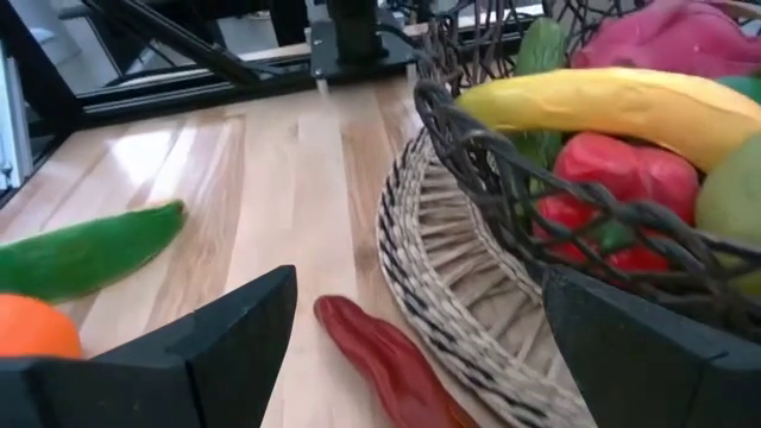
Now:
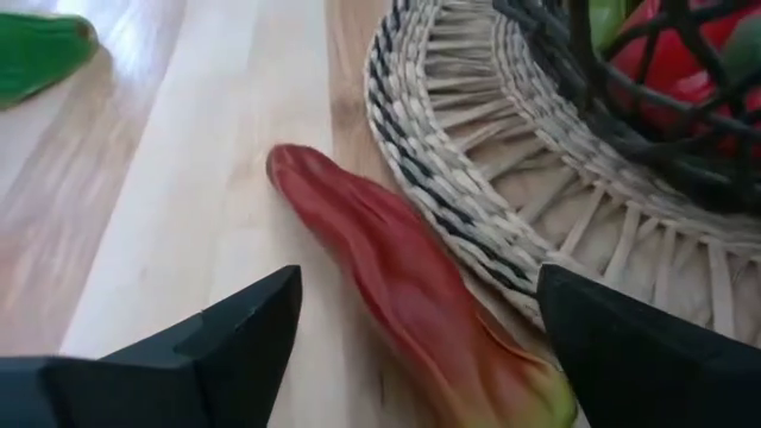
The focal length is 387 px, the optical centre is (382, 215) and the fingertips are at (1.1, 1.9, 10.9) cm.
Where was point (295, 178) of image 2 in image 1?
[335, 324]
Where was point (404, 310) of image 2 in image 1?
[410, 417]
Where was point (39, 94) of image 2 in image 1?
[153, 259]
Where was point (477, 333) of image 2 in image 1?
[452, 425]
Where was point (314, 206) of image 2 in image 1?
[350, 344]
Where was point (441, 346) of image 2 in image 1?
out of view
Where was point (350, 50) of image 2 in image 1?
[364, 204]
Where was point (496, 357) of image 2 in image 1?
out of view
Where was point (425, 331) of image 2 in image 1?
[420, 426]
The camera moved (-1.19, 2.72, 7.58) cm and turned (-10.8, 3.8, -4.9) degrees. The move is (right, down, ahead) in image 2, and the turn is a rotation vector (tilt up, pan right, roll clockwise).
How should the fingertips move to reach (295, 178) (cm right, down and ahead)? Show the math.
Same point in image 1: (335, 324)
Lens distortion: small
With the camera's turn undone = (335, 324) rotated by (10.8, -3.8, 4.9) degrees = (305, 244)
Disparity in y = 244 − 178 = 66 px
Pixels from centre = 244 − 215 = 29 px
Depth = (focal length × move down − pixels from centre × move ahead) / disparity = (387 × 2.72 − 29 × 7.58) / 66 = (1052.64 − 219.82) / 66 = 832.82 / 66 = 12.6 cm
Right of the camera = (x − centre x) × depth / focal length = (295 − 382) × 12.6 / 387 = -2.8 cm
Down from the camera = (y − centre y) × depth / focal length = (178 − 215) × 12.6 / 387 = -1.2 cm
Offset = (right, down, depth) − fingertips = (-2.8, -1.2, 12.6) − (1.1, 1.9, 10.9) = (-3.9, -3.1, 1.7) cm
Is that point where the fingertips would close? no
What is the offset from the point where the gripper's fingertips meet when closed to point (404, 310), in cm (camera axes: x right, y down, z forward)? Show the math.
Same point in image 1: (410, 417)
Lens distortion: small
With the camera's turn undone = (410, 417) rotated by (10.8, -3.8, 4.9) degrees = (370, 332)
Disparity in x = 370 − 404 = -34 px
Pixels from centre = 370 − 382 = -12 px
Depth = (focal length × move right − pixels from centre × move ahead) / disparity = (387 × (-1.19) − (-12) × 7.58) / (-34) = (-460.53 − (-90.96)) / (-34) = -369.57 / (-34) = 10.9 cm
Right of the camera = (x − centre x) × depth / focal length = (404 − 382) × 10.9 / 387 = 0.6 cm
Down from the camera = (y − centre y) × depth / focal length = (310 − 215) × 10.9 / 387 = 2.7 cm
Offset = (right, down, depth) − fingertips = (0.6, 2.7, 10.9) − (1.1, 1.9, 10.9) = (-0.5, 0.8, 0.0) cm
Is that point where the fingertips would close? yes
